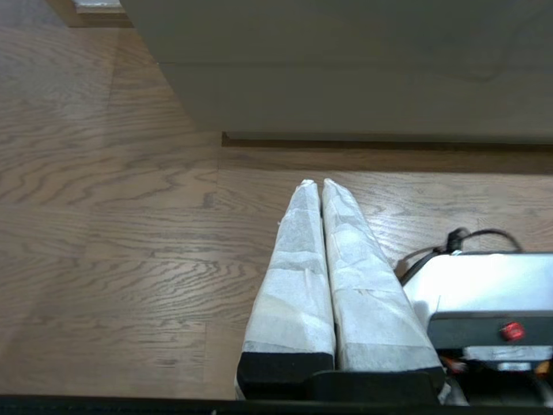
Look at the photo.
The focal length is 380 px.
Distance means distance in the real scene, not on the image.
> Point (419, 229) to point (298, 123), how far? No need to be exact.
38 cm
> Point (517, 48) to point (220, 353), how far? No need to be exact.
79 cm
> Point (230, 313) to point (180, 92), how far? No need to be exact.
49 cm
> What's the depth of point (517, 48) in this frame? No need to be exact.
53 cm
> is point (180, 92) nearer to camera compared to point (419, 229)
Answer yes or no.
Yes
> Find the depth of point (298, 123). No need to be exact.
81 cm
> In this picture, how far from the camera is point (230, 313)? No need to be exact.
86 cm
